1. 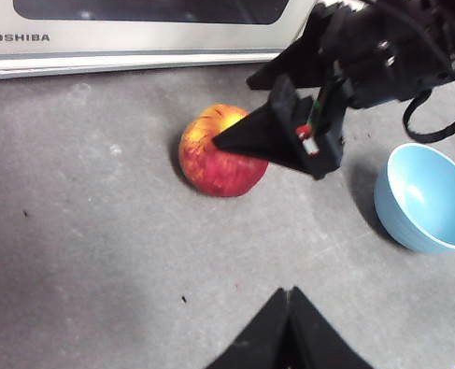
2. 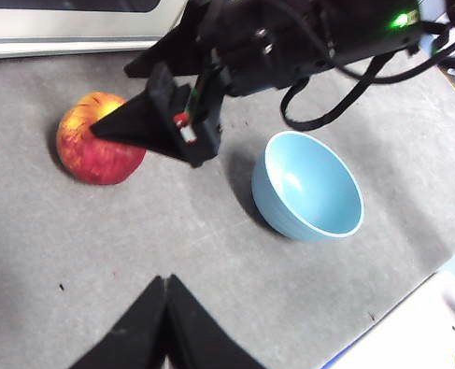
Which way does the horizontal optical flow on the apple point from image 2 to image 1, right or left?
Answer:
right
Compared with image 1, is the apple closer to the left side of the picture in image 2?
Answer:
yes
